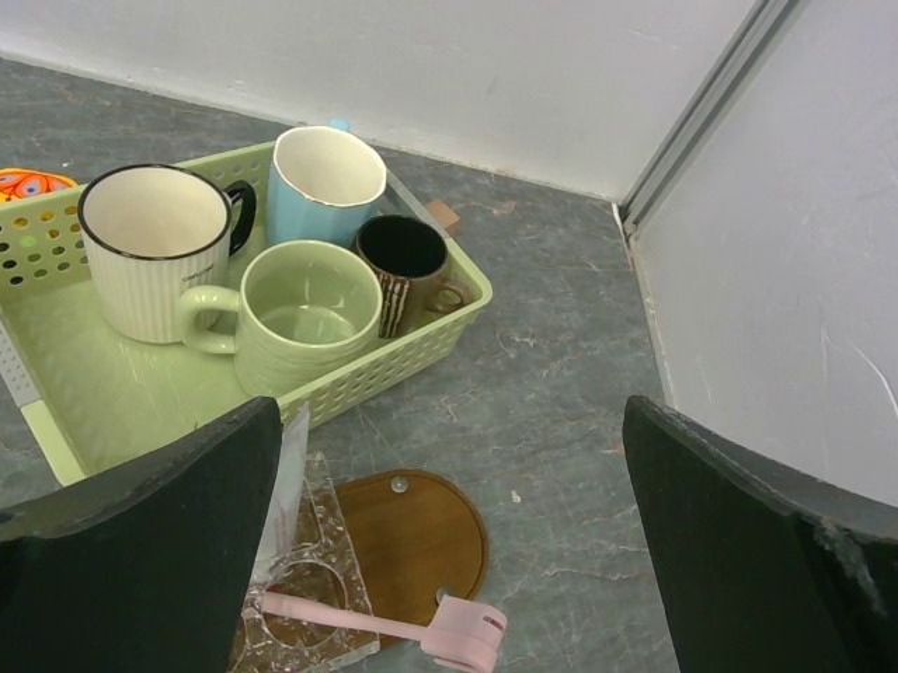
- Check whether the tray at pixel (115, 393) sits less than 60 centimeters away from the jaw tips. Return a boolean.
= True
- Report the depth value at the pink toothbrush. [centimeters] No need to be exact. Number only.
= 22
